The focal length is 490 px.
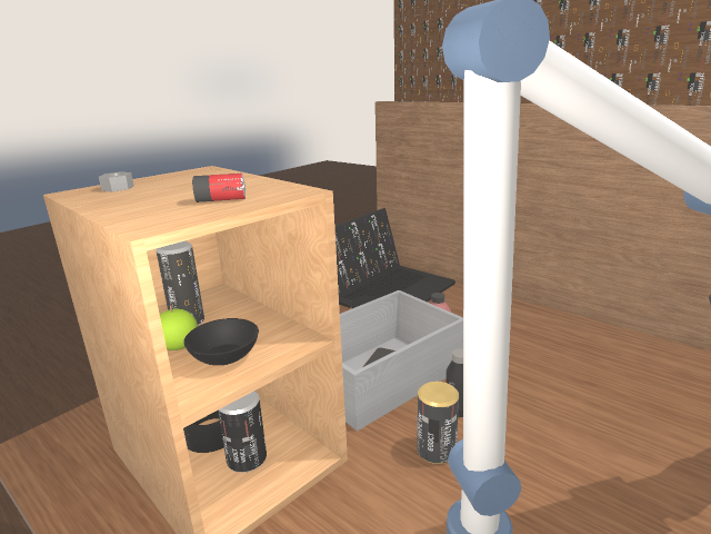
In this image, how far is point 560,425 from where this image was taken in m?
0.889

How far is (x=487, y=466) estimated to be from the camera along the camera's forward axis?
0.601m

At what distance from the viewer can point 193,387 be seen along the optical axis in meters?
0.636

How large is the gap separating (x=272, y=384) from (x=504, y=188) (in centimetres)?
61.3

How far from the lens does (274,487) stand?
763 millimetres

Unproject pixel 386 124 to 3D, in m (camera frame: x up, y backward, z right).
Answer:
(0.431, -1.484, 0.092)

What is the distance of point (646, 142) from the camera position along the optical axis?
498 mm

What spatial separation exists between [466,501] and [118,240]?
1.738 feet

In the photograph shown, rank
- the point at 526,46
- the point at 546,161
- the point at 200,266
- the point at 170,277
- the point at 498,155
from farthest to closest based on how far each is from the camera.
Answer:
the point at 546,161
the point at 200,266
the point at 170,277
the point at 498,155
the point at 526,46

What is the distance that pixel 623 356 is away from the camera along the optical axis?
108.7 centimetres

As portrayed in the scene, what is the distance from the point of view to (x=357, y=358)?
111.3cm

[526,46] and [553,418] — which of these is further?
[553,418]

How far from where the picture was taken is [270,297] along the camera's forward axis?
83.2cm

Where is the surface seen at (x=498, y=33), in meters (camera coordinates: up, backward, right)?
(0.192, -0.406, 0.118)

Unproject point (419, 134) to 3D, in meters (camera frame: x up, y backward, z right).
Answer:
(0.382, -1.418, 0.184)

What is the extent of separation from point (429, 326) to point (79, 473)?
72.0 centimetres

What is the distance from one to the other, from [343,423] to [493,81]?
1.869 feet

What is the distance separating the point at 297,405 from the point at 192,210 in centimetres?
43.2

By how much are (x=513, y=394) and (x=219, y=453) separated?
0.567m

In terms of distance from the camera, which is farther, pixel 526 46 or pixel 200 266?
pixel 200 266

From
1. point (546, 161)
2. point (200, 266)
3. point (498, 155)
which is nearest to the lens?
point (498, 155)

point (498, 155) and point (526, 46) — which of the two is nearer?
point (526, 46)

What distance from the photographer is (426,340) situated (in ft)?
3.135
